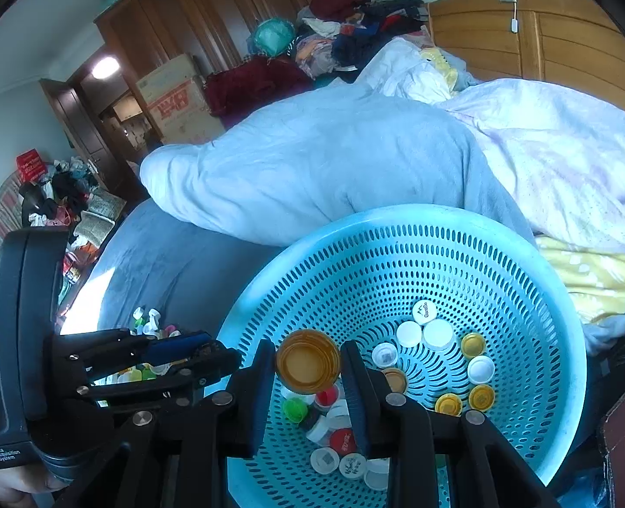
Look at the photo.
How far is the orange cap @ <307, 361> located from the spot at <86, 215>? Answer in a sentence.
The orange cap @ <307, 361> and the spot at <86, 215> are 219.2 cm apart.
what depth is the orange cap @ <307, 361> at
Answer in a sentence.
Looking through the camera, the orange cap @ <307, 361> is about 10.9 cm away.
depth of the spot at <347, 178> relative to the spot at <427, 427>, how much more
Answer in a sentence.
How much farther the spot at <347, 178> is than the spot at <427, 427> from the camera: 35.8 cm.
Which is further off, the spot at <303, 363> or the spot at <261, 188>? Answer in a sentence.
Of the spot at <303, 363> and the spot at <261, 188>, the more remote from the camera is the spot at <261, 188>.
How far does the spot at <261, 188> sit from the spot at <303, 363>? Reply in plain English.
Straight-line distance, the spot at <303, 363> to the spot at <261, 188>: 60.2 cm.
